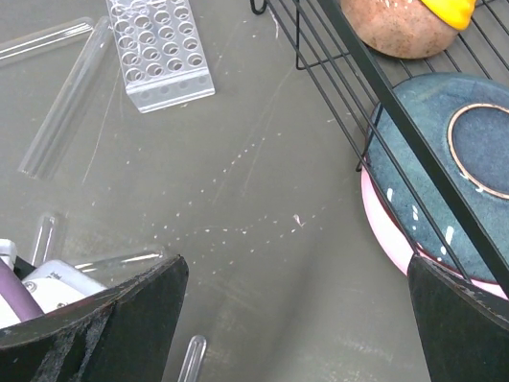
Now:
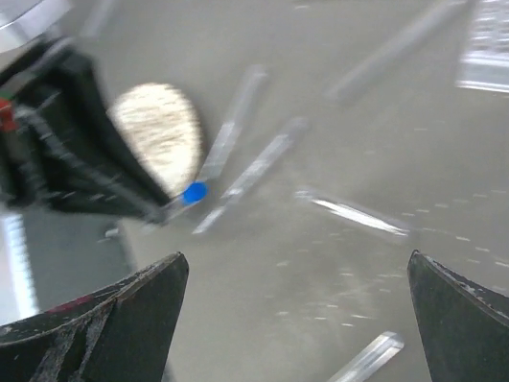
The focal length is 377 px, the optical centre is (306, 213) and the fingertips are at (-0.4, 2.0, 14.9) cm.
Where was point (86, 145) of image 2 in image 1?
out of view
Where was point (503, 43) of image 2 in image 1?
[153, 67]
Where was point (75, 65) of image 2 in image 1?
out of view
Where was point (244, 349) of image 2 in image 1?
out of view
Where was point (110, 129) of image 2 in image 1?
out of view
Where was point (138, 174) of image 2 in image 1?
out of view
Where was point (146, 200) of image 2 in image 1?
out of view
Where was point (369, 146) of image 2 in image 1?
[92, 197]
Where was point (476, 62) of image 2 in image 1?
[141, 89]
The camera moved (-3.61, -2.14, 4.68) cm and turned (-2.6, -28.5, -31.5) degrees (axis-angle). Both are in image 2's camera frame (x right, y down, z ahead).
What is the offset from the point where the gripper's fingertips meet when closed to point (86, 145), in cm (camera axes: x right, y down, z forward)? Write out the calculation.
Same point in image 1: out of view, so can't triangulate
Depth ≈ 23.5 cm
Right of the camera ≈ -13.9 cm
Down from the camera ≈ -4.3 cm
From the fingertips = (right, down, depth) − fingertips = (-13.9, -4.3, 23.5) − (-0.4, 2.0, 14.9) = (-13.5, -6.3, 8.6) cm
Would closing now pinch that exact spot? no
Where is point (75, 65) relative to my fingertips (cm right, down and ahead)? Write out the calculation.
Same point in image 1: out of view, so can't triangulate
Depth ≈ 22.1 cm
Right of the camera ≈ -13.8 cm
Down from the camera ≈ -8.8 cm
From the fingertips = (right, down, depth) − fingertips = (-13.8, -8.8, 22.1) − (-0.4, 2.0, 14.9) = (-13.4, -10.8, 7.2) cm
Would closing now pinch that exact spot? no
